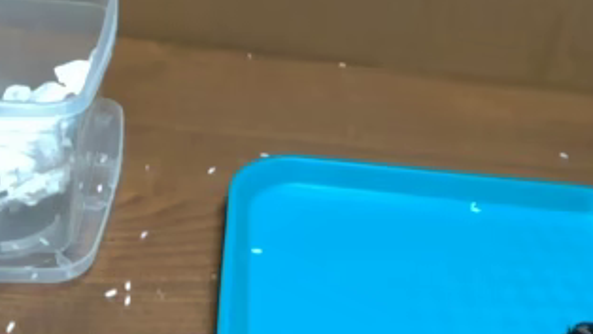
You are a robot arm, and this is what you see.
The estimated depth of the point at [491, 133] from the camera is 54.9 cm.
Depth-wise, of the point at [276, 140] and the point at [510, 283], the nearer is the point at [510, 283].
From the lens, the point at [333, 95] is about 56.0 cm away.
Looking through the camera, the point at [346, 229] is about 39.5 cm away.
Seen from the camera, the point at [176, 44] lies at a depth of 60.4 cm.
